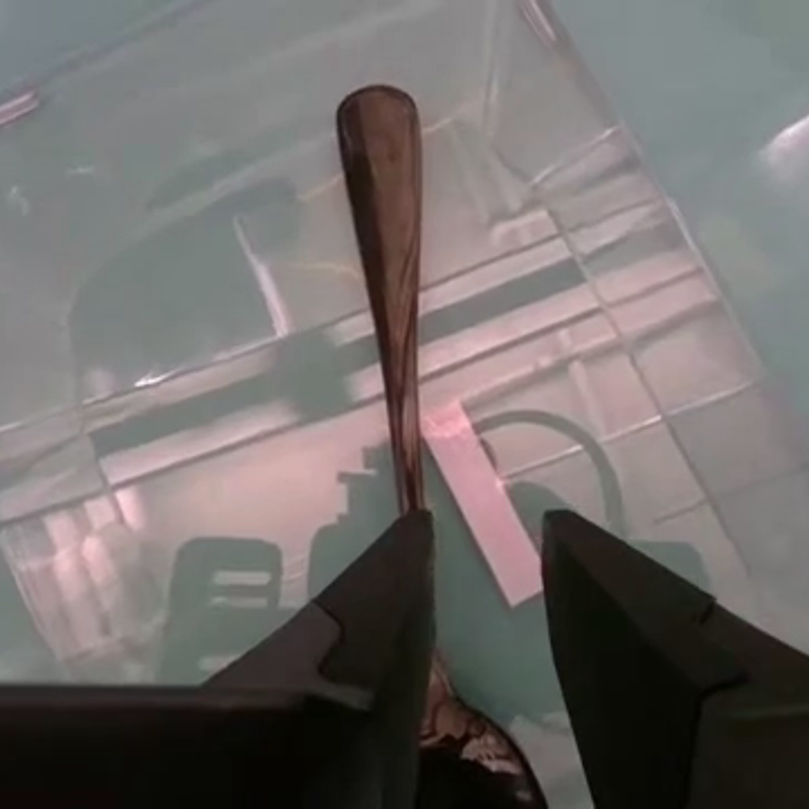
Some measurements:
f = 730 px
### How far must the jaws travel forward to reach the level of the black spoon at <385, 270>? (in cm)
5 cm

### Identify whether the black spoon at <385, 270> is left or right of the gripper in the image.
left

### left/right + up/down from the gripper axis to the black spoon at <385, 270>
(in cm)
left 2 cm, up 3 cm

